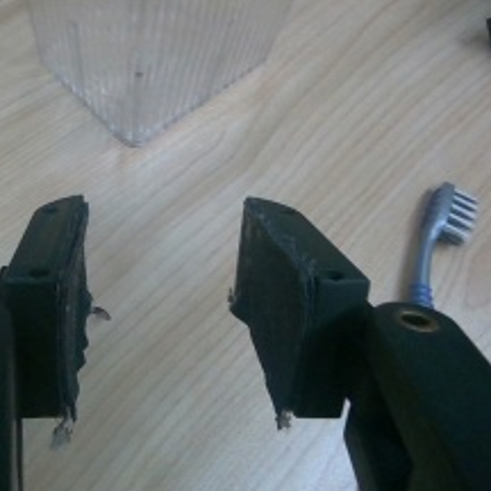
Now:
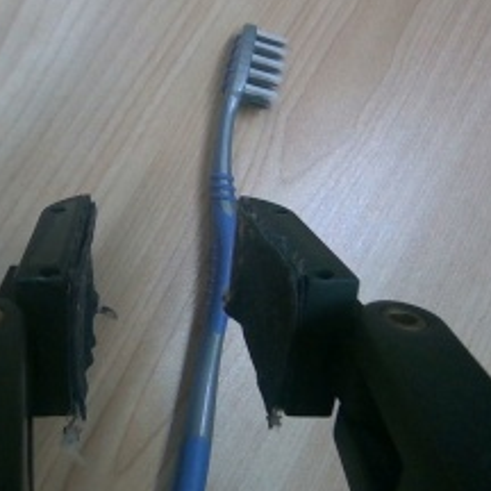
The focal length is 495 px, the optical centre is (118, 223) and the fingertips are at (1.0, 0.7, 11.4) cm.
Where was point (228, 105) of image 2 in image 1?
[429, 235]
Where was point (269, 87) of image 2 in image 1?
[463, 229]
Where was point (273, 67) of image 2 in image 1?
[467, 215]
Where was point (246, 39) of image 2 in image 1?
[446, 192]
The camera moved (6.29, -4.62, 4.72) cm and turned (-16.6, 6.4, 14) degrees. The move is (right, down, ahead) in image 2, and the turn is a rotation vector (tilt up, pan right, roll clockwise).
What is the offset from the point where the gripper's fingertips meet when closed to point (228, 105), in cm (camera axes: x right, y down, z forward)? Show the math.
In image 1: (429, 235)
Lens distortion: small
With the camera's turn undone = (429, 235) rotated by (16.6, -6.4, -14) degrees = (348, 23)
Parallax in x = 348 - 228 = 120 px
Pixels from centre = 348 - 118 = 230 px
Depth = (focal length · move right - pixels from centre · move ahead) / parallax = (495 · 6.29 - 230 · 4.72) / 120 = (3113.55 - 1085.6) / 120 = 2027.95 / 120 = 16.9 cm
Right of the camera = (x - centre x) · depth / focal length = (228 - 118) · 16.9 / 495 = 3.8 cm
Down from the camera = (y - centre y) · depth / focal length = (105 - 223) · 16.9 / 495 = -4.0 cm
From the fingertips = (right, down, depth) - fingertips = (3.8, -4.0, 16.9) - (1.0, 0.7, 11.4) = (2.8, -4.7, 5.5) cm
Between the fingers? no
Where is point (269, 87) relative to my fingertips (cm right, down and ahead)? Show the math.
In image 1: (463, 229)
Lens distortion: small
With the camera's turn undone = (463, 229) rotated by (16.6, -6.4, -14) degrees = (379, 9)
Parallax in x = 379 - 269 = 110 px
Pixels from centre = 379 - 118 = 261 px
Depth = (focal length · move right - pixels from centre · move ahead) / parallax = (495 · 6.29 - 261 · 4.72) / 110 = (3113.55 - 1231.92) / 110 = 1881.63 / 110 = 17.1 cm
Right of the camera = (x - centre x) · depth / focal length = (269 - 118) · 17.1 / 495 = 5.2 cm
Down from the camera = (y - centre y) · depth / focal length = (87 - 223) · 17.1 / 495 = -4.7 cm
From the fingertips = (right, down, depth) - fingertips = (5.2, -4.7, 17.1) - (1.0, 0.7, 11.4) = (4.2, -5.4, 5.7) cm
Between the fingers? no
